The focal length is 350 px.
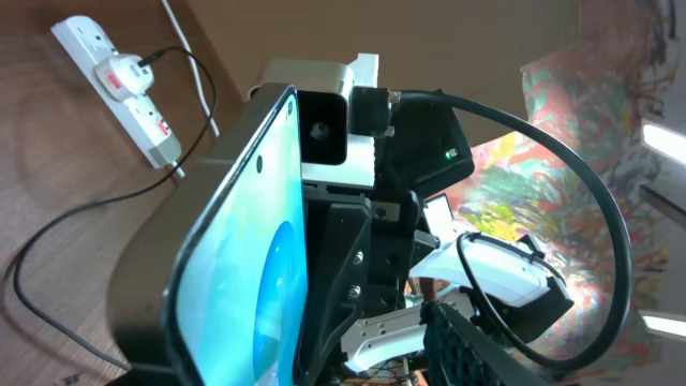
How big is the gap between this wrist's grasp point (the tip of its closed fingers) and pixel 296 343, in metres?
0.031

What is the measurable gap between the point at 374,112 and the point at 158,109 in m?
0.505

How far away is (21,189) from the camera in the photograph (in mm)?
318

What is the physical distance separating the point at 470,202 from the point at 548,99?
32.53 inches

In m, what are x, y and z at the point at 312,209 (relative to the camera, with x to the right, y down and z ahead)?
(-0.015, 0.007, 0.161)

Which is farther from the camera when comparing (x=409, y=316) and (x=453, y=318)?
(x=409, y=316)

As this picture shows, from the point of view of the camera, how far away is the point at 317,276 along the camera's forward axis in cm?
13.7

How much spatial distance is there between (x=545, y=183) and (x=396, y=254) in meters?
2.620

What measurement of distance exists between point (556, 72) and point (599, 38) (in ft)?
0.864

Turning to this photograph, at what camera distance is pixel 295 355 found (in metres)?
0.115

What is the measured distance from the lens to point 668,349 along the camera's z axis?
2.797 m

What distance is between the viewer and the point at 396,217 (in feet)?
0.624

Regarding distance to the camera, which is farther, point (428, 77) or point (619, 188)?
point (619, 188)

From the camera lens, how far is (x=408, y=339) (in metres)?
0.454

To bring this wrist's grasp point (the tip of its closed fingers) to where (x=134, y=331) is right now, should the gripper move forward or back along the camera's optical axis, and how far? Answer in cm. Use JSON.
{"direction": "back", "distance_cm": 5.7}

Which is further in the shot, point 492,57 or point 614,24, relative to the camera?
point 614,24

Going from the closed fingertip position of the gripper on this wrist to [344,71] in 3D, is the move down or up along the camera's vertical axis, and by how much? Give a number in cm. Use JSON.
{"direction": "up", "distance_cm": 8.2}

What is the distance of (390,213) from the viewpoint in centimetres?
18.9

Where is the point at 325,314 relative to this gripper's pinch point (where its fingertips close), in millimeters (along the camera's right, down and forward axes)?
(-6, 11, 35)

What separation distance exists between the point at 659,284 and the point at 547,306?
357.2 cm

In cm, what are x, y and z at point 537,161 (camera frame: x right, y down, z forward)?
(132.1, -22.5, 235.9)

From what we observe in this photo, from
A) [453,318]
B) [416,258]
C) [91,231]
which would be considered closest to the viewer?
[453,318]

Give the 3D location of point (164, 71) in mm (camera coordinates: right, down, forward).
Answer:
(-306, -209, 587)

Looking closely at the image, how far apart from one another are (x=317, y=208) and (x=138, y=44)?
0.551 meters

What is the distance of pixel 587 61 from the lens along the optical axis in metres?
2.020

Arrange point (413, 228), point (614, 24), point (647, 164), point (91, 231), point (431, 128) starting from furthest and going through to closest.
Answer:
1. point (647, 164)
2. point (614, 24)
3. point (91, 231)
4. point (431, 128)
5. point (413, 228)

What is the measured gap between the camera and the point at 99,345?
337 millimetres
